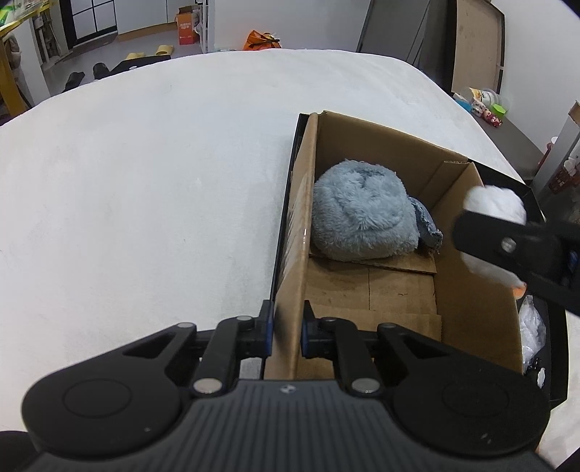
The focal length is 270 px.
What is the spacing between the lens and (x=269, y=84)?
0.361m

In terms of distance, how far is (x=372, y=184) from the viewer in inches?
6.82

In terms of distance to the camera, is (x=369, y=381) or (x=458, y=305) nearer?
(x=369, y=381)

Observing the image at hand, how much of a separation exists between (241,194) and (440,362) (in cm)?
21.7

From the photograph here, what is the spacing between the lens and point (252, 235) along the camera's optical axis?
0.739 ft

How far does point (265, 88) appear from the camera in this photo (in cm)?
35.3

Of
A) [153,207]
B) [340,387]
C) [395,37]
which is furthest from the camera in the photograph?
[395,37]

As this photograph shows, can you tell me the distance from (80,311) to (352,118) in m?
0.259

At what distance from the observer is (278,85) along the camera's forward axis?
361 millimetres

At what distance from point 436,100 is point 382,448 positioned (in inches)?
22.27

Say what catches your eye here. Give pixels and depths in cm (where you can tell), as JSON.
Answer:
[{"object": "brown cardboard box", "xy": [467, 275]}, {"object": "clear plastic bag", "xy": [530, 327]}, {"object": "fluffy grey-blue plush", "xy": [359, 210], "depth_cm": 15.8}]

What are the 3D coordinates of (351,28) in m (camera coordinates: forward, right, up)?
(1.110, 0.357, 1.177)

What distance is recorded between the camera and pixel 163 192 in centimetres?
23.8

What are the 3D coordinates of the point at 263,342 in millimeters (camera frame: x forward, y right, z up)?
(93, -8, -36)

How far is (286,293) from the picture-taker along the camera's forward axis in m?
0.122

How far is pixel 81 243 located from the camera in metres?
0.201

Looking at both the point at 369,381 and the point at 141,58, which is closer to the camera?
the point at 369,381

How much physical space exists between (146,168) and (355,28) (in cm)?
149.8
